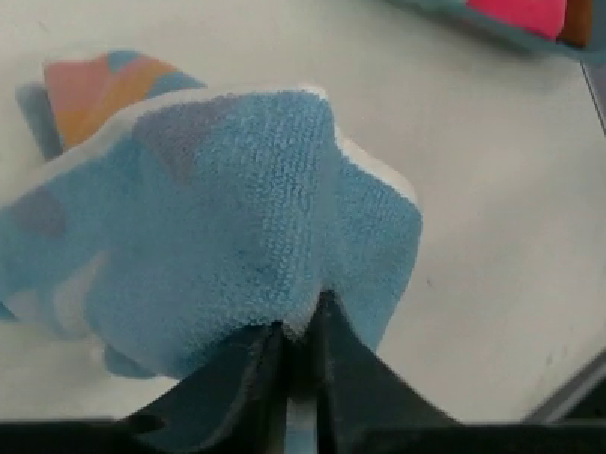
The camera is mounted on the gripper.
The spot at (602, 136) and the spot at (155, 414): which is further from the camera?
That's the spot at (602, 136).
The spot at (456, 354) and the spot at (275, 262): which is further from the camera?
That's the spot at (456, 354).
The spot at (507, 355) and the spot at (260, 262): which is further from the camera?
That's the spot at (507, 355).
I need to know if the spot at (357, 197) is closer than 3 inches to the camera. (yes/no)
No
